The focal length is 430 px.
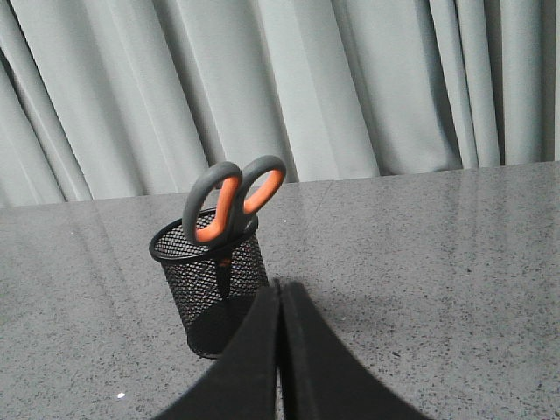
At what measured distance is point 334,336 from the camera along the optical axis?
0.283 ft

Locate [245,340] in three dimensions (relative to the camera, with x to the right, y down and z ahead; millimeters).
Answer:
(-7, 27, 84)

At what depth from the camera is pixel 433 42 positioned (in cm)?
58.2

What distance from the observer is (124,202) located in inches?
31.00

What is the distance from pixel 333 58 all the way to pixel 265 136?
0.167 metres

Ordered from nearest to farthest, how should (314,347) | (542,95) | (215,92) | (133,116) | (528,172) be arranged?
(314,347), (528,172), (542,95), (215,92), (133,116)

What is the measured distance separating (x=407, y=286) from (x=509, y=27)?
37.6cm

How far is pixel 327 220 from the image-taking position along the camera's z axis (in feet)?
1.767

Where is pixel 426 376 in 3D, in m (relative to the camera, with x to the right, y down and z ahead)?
(0.095, 0.117, 0.288)

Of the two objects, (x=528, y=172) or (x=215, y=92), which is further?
(x=215, y=92)

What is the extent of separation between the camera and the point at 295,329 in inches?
3.45

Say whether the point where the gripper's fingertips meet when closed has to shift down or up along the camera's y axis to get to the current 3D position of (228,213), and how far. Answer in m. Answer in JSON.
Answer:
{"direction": "up", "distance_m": 0.024}

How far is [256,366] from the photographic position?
2.95 inches

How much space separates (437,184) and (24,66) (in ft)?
2.334

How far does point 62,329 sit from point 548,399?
0.421 metres

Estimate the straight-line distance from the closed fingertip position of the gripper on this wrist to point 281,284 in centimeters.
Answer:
31.6

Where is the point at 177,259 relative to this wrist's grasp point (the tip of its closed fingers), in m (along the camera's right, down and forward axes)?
(-0.077, 0.010, 0.190)

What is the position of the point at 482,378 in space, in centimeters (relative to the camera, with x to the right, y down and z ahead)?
(12.8, 11.4, 27.8)

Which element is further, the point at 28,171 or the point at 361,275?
the point at 28,171

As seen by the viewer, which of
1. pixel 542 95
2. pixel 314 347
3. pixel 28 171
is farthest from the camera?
pixel 28 171

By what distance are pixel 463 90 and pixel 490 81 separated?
0.035 m

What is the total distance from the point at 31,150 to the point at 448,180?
2.467ft

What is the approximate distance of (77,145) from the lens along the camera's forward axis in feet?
2.605

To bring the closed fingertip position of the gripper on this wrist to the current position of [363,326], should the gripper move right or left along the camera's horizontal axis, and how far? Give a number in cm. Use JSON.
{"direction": "right", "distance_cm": 6.4}

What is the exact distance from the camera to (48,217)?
802 mm

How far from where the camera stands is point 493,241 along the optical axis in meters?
0.418

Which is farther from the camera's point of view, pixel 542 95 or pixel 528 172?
pixel 542 95
